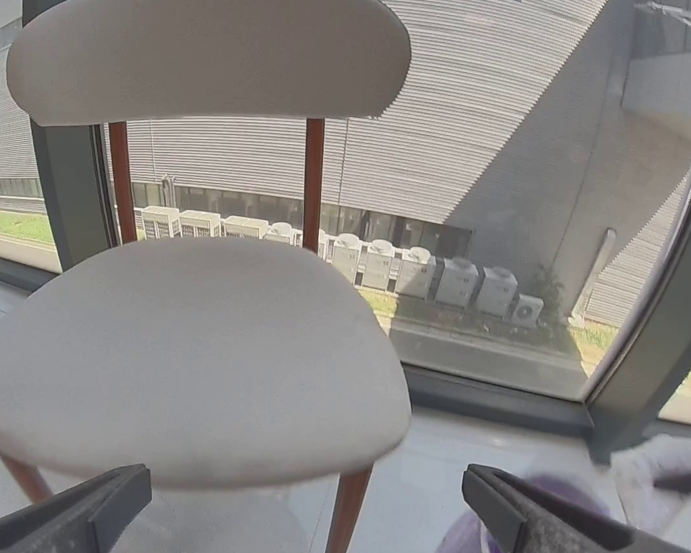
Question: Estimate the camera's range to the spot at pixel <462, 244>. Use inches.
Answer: 28.3 in

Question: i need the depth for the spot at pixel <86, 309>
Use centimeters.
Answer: 26.7 cm

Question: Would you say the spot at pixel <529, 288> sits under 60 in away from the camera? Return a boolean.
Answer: true

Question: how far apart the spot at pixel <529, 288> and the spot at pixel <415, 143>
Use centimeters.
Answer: 40.1 cm

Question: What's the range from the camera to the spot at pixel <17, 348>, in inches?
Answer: 7.9 in

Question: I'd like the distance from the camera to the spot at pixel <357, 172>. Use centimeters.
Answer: 69.7 cm

